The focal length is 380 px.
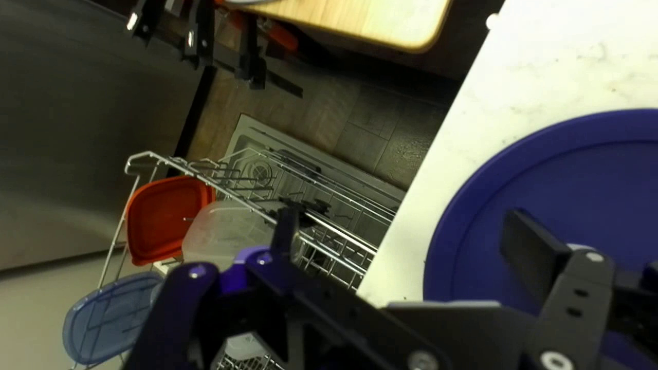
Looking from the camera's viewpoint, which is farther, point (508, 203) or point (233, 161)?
point (233, 161)

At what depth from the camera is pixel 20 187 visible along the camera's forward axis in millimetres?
954

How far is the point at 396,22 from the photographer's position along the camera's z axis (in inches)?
14.49

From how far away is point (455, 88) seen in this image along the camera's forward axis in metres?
1.096

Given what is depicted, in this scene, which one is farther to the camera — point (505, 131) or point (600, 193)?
point (505, 131)

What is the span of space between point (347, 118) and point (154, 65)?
2.004 ft

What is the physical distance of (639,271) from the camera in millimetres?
177

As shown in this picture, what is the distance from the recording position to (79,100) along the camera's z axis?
98.7 centimetres

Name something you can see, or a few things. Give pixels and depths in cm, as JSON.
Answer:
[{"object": "blue lid", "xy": [110, 319], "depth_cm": 70.1}, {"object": "white counter", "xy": [580, 67], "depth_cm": 18.9}, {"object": "red lid", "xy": [164, 218], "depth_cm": 67.3}]

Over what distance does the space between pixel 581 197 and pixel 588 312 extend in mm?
120

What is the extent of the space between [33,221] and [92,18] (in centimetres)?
56.7

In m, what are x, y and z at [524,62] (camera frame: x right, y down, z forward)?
(0.102, -0.065, 0.199)

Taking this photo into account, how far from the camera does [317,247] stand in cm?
48.1

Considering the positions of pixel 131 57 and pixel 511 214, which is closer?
pixel 511 214

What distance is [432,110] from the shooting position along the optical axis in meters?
1.126

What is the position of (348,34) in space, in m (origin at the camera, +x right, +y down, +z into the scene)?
(0.018, -0.157, 0.390)

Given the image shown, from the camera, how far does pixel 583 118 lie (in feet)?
0.591

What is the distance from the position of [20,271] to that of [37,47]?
65.8 centimetres
